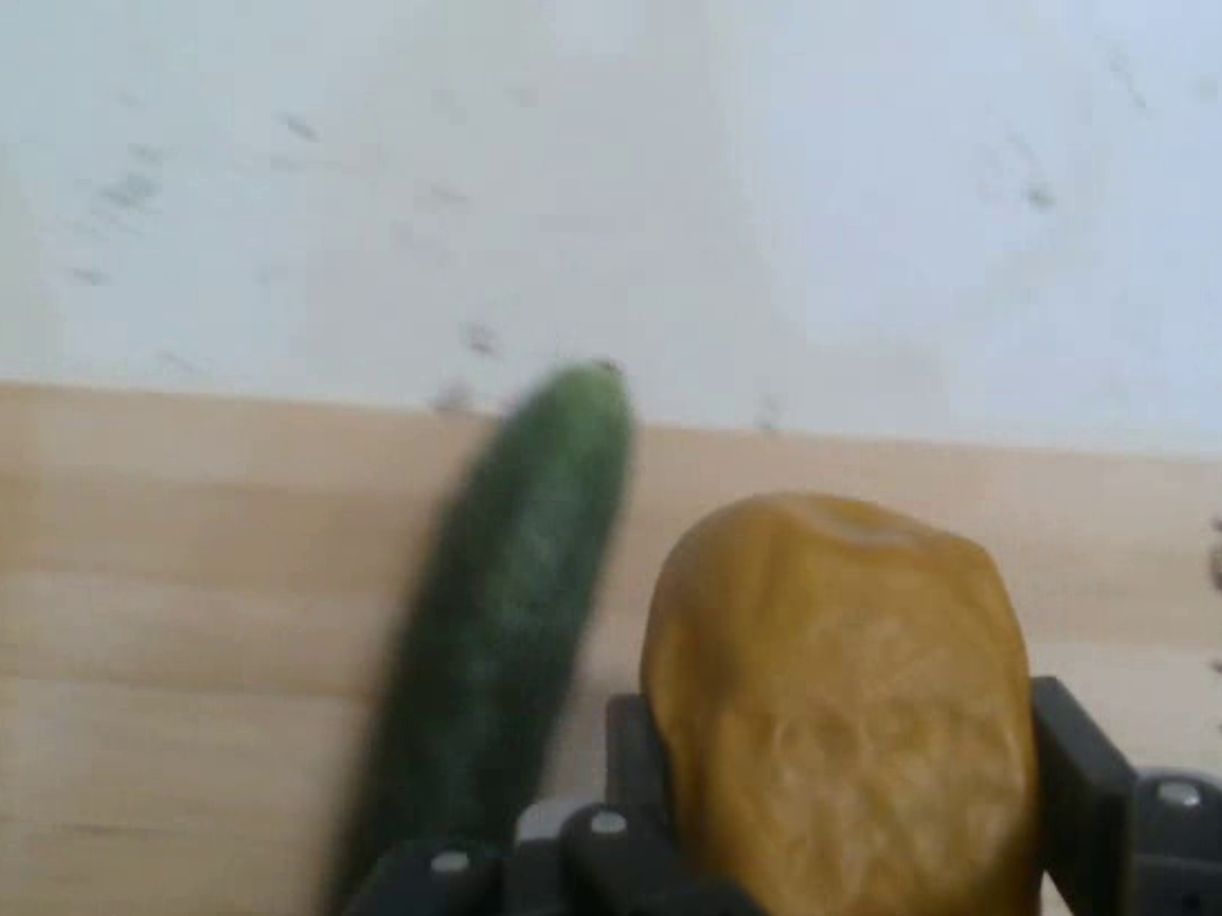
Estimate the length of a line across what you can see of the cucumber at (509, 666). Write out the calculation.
Actual size: about 3.9 cm
Endpoints: (398, 632), (571, 686)
Size in the image = sqrt((571 - 398)^2 + (686 - 632)^2) = 181 px
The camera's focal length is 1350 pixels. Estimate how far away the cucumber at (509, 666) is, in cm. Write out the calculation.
Depth = focal length * actual size / size in the image = 1350 * 3.9 / 181 = 29.1 cm
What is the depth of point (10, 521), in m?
0.332
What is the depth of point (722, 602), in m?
0.172
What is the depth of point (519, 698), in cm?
28.1
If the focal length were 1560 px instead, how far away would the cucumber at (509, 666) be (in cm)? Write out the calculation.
Depth = focal length * actual size / size in the image = 1560 * 3.9 / 181 = 33.6 cm
